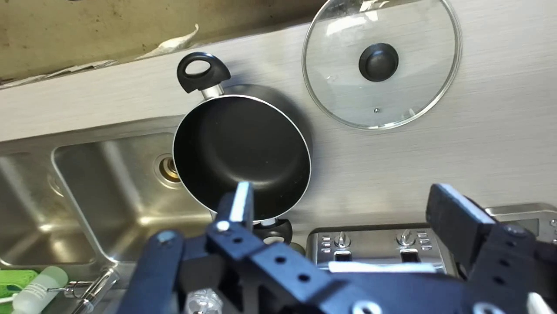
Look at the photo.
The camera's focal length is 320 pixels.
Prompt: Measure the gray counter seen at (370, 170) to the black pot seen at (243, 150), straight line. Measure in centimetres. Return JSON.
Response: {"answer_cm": 25.9}

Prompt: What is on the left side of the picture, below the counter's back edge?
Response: It is a stainless steel sink.

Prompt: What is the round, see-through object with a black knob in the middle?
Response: It is a clear lid, the kind used to cover cookware.

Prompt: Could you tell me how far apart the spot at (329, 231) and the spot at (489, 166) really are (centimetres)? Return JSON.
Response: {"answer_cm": 34.0}

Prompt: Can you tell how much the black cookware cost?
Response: No, I can't tell its price from this photo.

